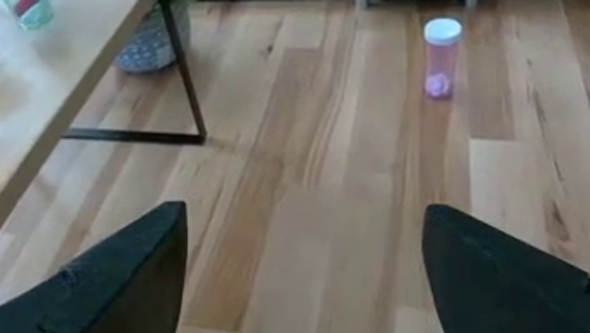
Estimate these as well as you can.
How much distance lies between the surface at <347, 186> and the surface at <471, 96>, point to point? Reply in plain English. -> A straight line from the surface at <347, 186> to the surface at <471, 96> would be 5.3 inches long.
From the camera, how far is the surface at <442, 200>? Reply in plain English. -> By my estimate, the surface at <442, 200> is 14.9 inches from the camera.
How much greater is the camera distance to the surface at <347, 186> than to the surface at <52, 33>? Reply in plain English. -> Relative to the camera, the surface at <347, 186> is deeper than the surface at <52, 33> by 3.3 inches.
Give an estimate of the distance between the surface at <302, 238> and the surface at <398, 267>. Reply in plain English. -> Taking depth into account, the surface at <302, 238> and the surface at <398, 267> are 2.5 inches apart.
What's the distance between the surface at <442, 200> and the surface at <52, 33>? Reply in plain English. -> From the surface at <442, 200> to the surface at <52, 33> it is 10.6 inches.
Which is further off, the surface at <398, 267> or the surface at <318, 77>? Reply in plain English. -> Of the surface at <398, 267> and the surface at <318, 77>, the more remote from the camera is the surface at <318, 77>.
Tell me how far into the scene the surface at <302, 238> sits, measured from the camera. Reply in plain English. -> Seen from the camera, the surface at <302, 238> lies at a depth of 14.6 inches.
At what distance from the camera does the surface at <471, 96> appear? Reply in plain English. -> The distance from the camera to the surface at <471, 96> is 17.6 inches.
